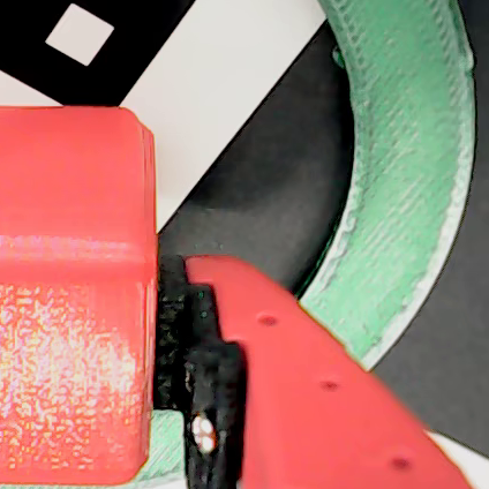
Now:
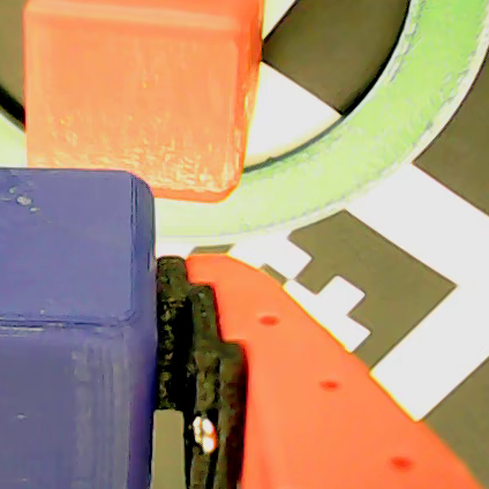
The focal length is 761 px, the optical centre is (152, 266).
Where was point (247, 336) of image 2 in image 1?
moved
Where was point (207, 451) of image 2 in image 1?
moved
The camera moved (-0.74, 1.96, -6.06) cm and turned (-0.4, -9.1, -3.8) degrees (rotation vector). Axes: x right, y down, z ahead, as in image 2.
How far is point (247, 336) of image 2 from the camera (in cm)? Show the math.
In image 1: it moved, so can't triangulate
Estimated depth ≈ 10.0 cm
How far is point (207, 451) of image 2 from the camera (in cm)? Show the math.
In image 1: it moved, so can't triangulate
Estimated depth ≈ 9.4 cm
